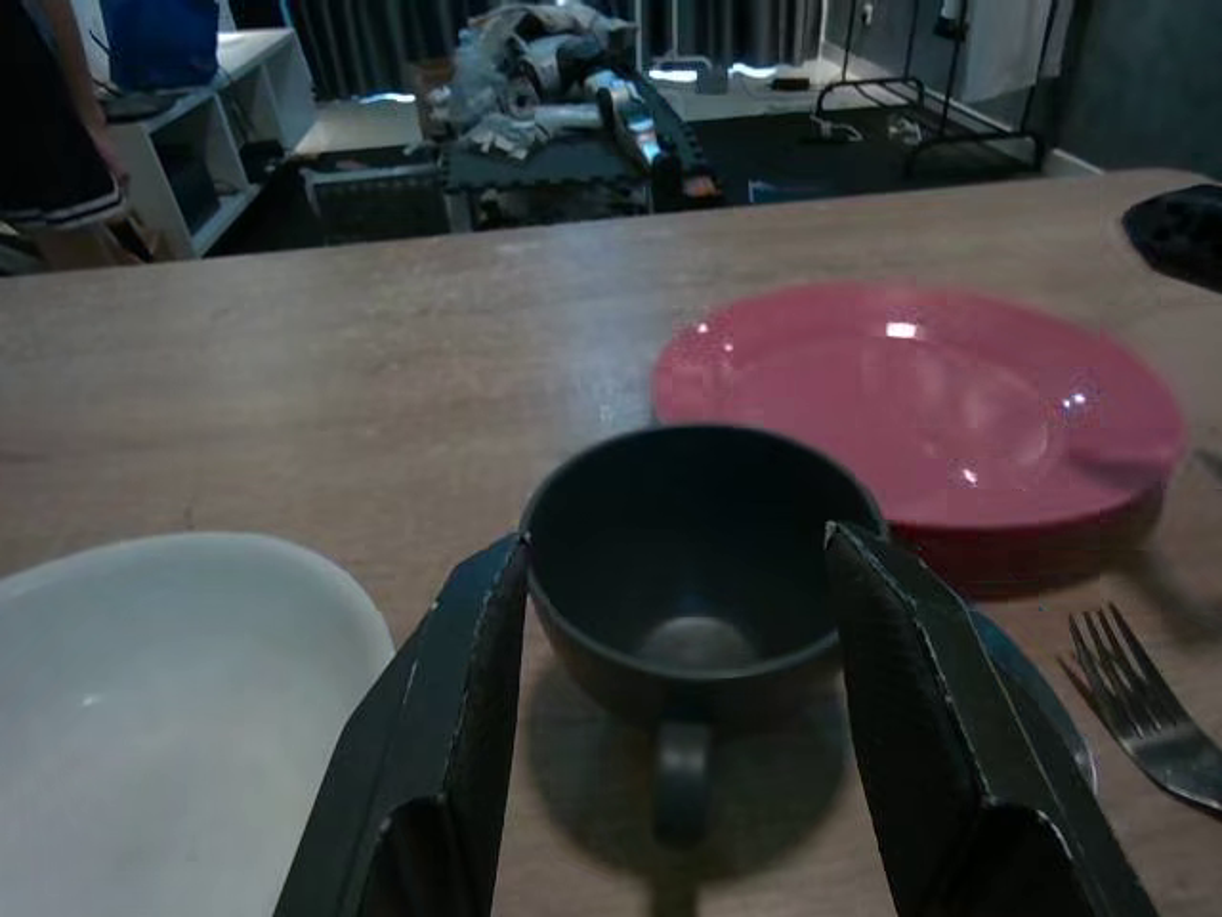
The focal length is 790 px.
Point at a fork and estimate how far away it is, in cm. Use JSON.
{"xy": [1127, 692], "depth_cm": 21.4}
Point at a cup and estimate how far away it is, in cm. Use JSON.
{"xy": [676, 581], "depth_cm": 23.8}
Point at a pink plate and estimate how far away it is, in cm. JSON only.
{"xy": [995, 381], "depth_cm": 34.5}
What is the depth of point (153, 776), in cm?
20.8
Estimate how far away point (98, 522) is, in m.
0.307
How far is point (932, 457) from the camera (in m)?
0.307
